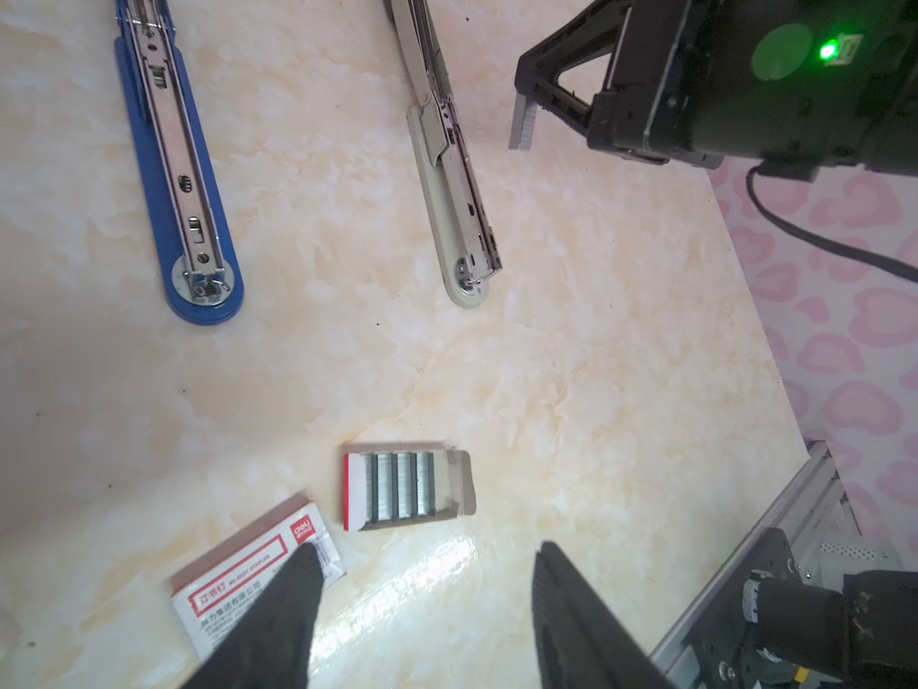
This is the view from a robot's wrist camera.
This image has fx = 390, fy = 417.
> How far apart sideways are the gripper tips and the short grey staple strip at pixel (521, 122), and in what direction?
0.063 meters right.
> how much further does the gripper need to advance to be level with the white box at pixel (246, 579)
~0.055 meters.
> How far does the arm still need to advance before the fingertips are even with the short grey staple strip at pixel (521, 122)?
~0.205 meters.
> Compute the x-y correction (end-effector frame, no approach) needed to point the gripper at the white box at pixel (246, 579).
0.082 meters left; 0.086 meters down.
